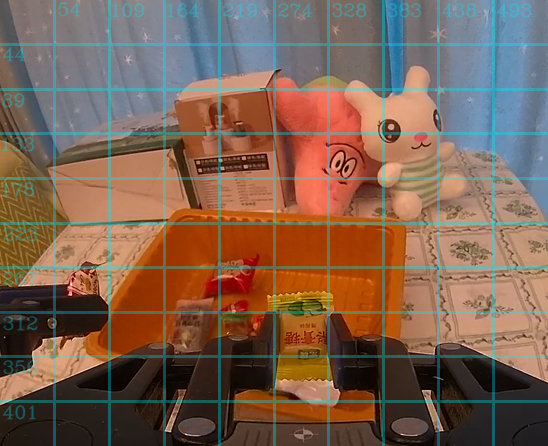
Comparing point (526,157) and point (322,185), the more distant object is point (526,157).
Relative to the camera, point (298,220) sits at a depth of 38.6 cm.
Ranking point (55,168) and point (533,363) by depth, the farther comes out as point (55,168).
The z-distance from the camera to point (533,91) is 52.7 cm.
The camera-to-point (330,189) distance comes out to 46.3 cm.
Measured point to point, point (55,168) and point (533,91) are 87.8 cm apart.
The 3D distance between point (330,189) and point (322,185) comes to 1.2 cm.
